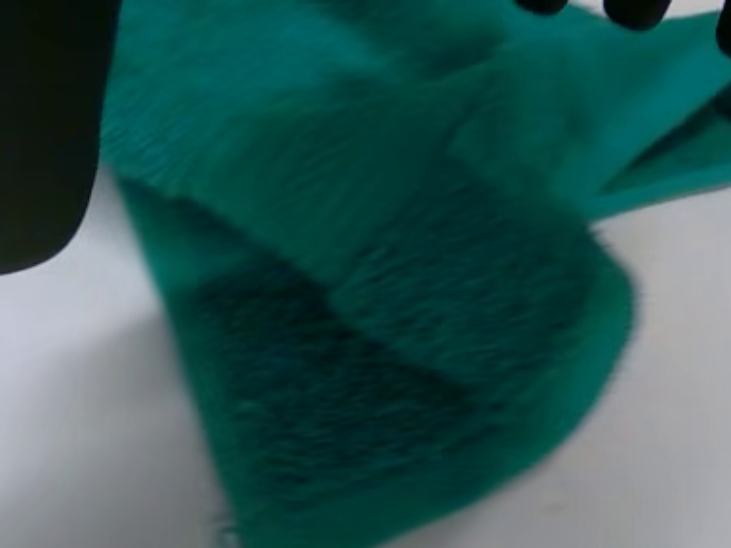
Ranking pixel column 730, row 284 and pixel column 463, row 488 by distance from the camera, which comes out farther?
Pixel column 730, row 284
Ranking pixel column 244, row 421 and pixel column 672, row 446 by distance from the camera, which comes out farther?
Pixel column 672, row 446
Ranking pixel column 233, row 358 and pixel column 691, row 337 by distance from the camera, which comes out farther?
Pixel column 691, row 337
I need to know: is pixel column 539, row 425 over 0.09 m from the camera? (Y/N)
Y
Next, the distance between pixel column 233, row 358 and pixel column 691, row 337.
0.143 m
